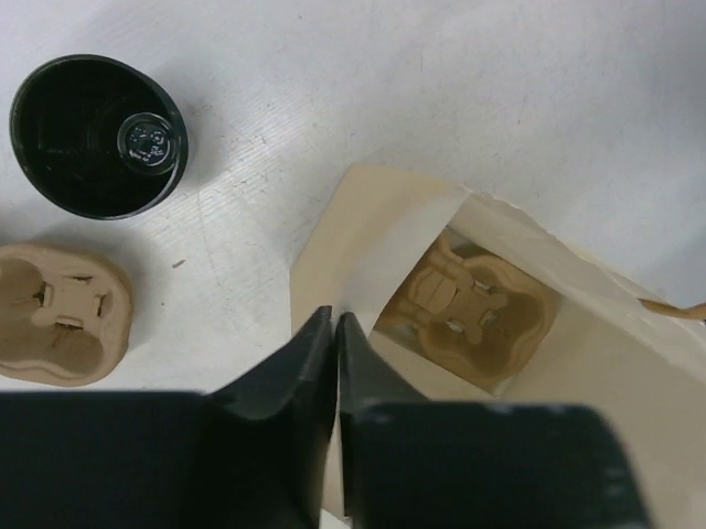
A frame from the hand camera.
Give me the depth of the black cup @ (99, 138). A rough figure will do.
0.31 metres.
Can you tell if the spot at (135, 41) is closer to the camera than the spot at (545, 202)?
Yes.
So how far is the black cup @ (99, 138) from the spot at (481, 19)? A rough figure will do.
0.31 metres.
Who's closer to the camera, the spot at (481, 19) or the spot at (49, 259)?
The spot at (49, 259).
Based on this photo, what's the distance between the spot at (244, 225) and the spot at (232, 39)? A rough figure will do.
0.15 metres.
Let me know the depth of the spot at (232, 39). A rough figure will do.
0.33 metres.
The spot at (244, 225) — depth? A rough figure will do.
0.37 metres.
